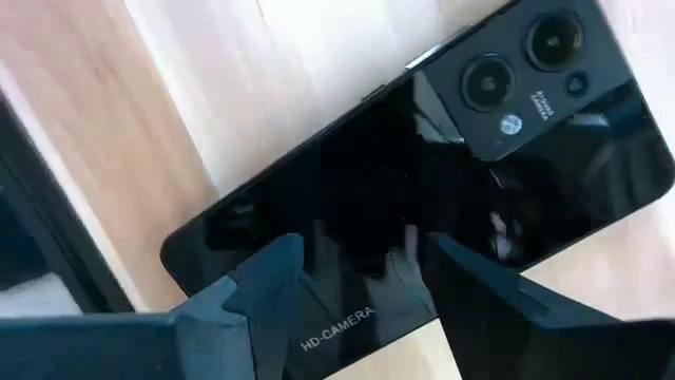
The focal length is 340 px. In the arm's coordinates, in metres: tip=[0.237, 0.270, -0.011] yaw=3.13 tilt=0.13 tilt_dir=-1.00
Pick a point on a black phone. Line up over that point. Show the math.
Black phone: pixel (500, 152)
Going straight down, the gripper lands at: (370, 247)
Offset right in the picture ~ 0.039 m
Offset up in the picture ~ 0.030 m
Picture right, in the arm's axes = (cos(yaw), sin(yaw)) = (cos(3.13), sin(3.13)) = (-1.000, 0.012)
Picture up, in the arm's axes = (-sin(yaw), cos(yaw)) = (-0.012, -1.000)
Move = offset right * picture right + offset up * picture up = 0.039 * (-1.000, 0.012) + 0.030 * (-0.012, -1.000) = (-0.039, -0.030) m
Goal = tip + move = (0.237, 0.270) + (-0.039, -0.030) = (0.198, 0.240) m
Distance to move = sqrt((-0.039)**2 + (-0.030)**2) = 0.049 m
Lined up before moving (within 0.02 m)? 0.049 >= 0.02, so no
